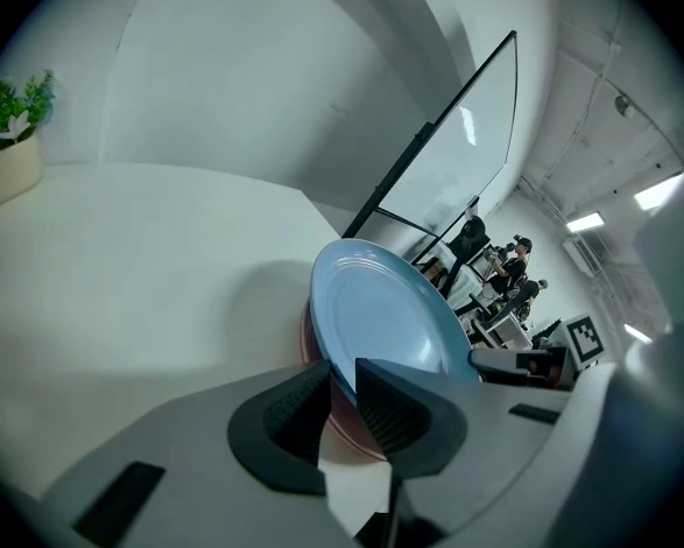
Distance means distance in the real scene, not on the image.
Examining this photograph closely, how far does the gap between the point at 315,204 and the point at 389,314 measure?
2.494 feet

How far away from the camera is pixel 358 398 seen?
9.8 centimetres

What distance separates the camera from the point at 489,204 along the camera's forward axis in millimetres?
2677

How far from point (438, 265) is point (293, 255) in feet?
8.58

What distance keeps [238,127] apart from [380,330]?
2.099 feet

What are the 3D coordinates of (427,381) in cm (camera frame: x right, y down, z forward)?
(4.2, 5.3, 7.4)

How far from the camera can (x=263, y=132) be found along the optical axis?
444 millimetres

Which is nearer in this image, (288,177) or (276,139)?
(276,139)

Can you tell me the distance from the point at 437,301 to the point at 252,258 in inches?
10.93

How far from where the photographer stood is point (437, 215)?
1.00 m

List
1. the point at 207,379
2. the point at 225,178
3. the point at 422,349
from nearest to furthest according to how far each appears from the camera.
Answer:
the point at 207,379 → the point at 422,349 → the point at 225,178

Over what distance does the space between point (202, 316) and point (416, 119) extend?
1.10m

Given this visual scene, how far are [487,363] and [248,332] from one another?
0.917 ft

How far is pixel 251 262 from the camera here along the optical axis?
0.22 metres

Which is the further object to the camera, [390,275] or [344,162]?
[344,162]

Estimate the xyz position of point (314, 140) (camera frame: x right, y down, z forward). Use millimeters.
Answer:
(-103, -498, 561)

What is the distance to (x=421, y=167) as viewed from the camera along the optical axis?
0.53 metres

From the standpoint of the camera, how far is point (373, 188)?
0.95 metres

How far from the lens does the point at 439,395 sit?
0.198ft

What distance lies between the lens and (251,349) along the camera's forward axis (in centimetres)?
15.0

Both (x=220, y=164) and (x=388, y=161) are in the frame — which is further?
(x=388, y=161)

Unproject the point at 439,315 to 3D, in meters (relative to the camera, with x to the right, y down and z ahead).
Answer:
(0.145, 0.061, 0.238)

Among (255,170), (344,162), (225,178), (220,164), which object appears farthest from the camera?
(344,162)
